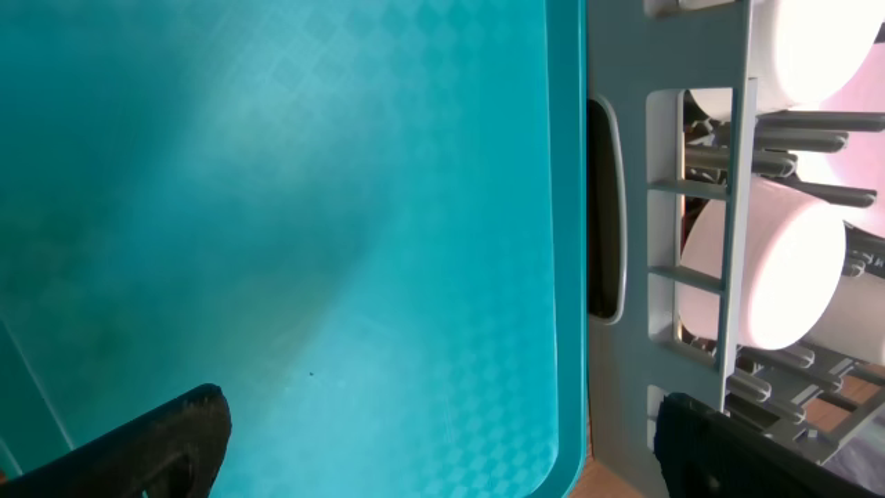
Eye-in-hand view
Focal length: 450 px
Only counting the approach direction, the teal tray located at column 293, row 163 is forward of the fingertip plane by 5.2 inches.
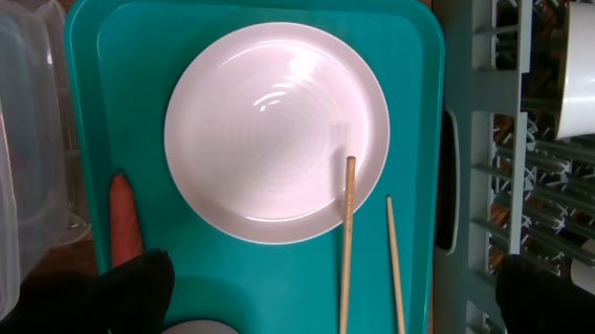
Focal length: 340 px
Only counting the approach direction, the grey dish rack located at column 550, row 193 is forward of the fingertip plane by 9.6 inches.
